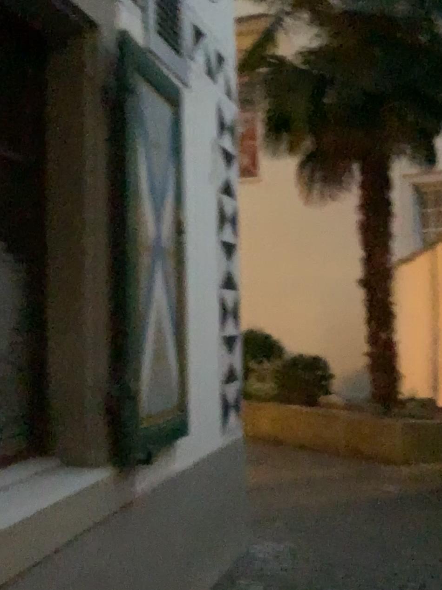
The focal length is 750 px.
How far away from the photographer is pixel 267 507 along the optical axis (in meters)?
4.99

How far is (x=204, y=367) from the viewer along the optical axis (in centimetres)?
372

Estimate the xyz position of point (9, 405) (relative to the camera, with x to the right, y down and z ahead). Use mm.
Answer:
(-709, 369, 2494)

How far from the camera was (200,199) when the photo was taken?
368 centimetres

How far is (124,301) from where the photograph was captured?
2.70 metres

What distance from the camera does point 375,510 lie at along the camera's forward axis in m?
4.93

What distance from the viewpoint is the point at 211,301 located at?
388 centimetres

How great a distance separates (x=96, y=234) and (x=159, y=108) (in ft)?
2.36

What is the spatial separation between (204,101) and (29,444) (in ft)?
6.70

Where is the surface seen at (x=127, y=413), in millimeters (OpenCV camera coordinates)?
(-336, 423, 2700)

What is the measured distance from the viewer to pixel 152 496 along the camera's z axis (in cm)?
294

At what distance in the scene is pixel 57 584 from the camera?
2196 mm

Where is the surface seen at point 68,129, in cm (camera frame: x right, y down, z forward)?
(-53, -57, 257)

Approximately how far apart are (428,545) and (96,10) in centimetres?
324

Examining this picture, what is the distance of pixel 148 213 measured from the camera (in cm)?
288
